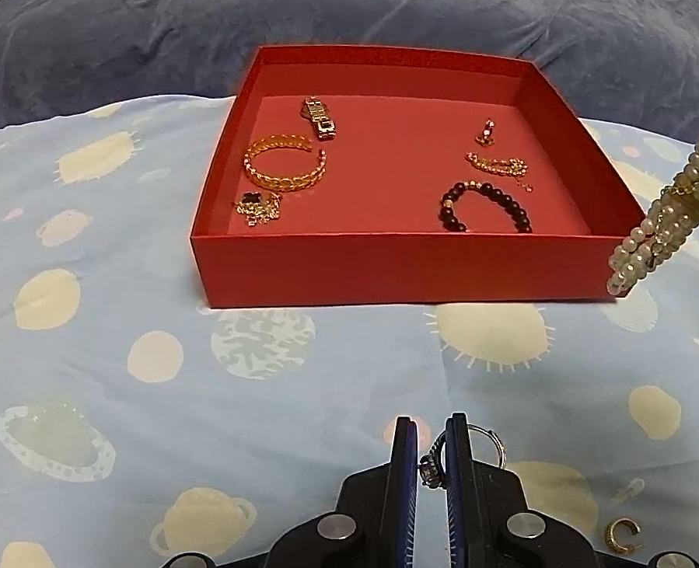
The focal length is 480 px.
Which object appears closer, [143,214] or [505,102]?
[143,214]

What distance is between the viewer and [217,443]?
0.194 meters

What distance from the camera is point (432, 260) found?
225 mm

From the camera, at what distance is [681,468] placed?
18.5 centimetres

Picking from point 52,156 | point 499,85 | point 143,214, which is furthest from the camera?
point 499,85

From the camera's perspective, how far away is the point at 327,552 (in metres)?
0.071

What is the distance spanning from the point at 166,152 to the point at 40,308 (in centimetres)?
15.2

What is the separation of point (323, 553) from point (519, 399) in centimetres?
16.7

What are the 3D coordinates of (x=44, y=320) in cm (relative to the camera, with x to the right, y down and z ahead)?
(-17.2, 1.7, 23.0)

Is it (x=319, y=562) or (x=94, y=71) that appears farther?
(x=94, y=71)

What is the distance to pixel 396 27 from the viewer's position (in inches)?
28.59

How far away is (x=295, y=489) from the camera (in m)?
0.182

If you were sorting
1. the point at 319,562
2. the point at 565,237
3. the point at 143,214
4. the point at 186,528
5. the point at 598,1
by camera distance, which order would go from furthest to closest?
1. the point at 598,1
2. the point at 143,214
3. the point at 565,237
4. the point at 186,528
5. the point at 319,562

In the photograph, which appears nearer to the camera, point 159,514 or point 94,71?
point 159,514

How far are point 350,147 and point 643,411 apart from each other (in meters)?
0.264

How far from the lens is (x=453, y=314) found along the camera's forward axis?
24.7 centimetres

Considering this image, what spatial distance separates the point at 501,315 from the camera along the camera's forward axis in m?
0.248

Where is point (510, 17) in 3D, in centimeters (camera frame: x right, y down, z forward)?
(26.4, -48.2, 73.0)

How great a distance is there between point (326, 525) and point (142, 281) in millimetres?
211

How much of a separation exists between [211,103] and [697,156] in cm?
37.3

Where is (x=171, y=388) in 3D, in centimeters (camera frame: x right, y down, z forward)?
(-8.4, 4.6, 21.0)

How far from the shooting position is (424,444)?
192mm
